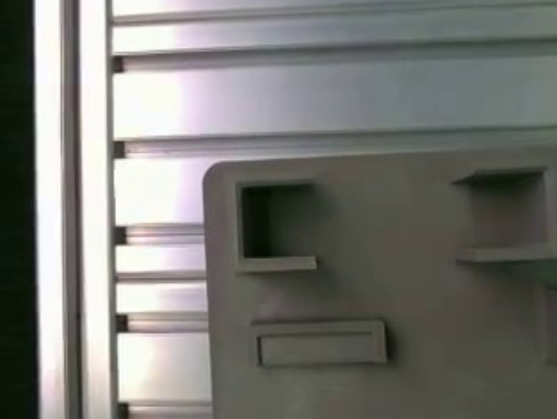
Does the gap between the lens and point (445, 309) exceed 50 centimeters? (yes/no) no
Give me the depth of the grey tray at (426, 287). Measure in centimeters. 32
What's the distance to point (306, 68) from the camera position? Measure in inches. 13
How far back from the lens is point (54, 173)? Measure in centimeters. 32
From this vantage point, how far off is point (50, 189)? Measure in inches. 13
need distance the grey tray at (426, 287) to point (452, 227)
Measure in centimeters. 3
